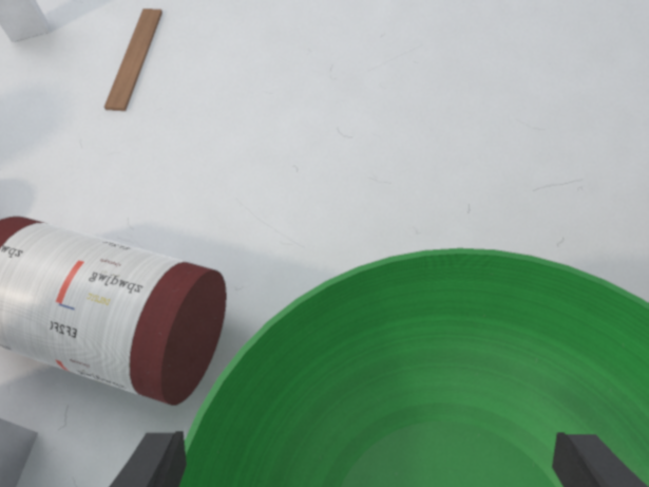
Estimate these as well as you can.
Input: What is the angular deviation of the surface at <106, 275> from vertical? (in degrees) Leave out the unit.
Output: 79
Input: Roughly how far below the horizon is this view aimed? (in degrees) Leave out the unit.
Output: 61
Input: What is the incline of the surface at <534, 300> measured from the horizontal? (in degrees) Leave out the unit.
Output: 72
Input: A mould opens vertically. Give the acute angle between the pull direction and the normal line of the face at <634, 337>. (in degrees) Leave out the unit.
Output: 81
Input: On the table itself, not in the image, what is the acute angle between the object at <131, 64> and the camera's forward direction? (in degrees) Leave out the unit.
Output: 12
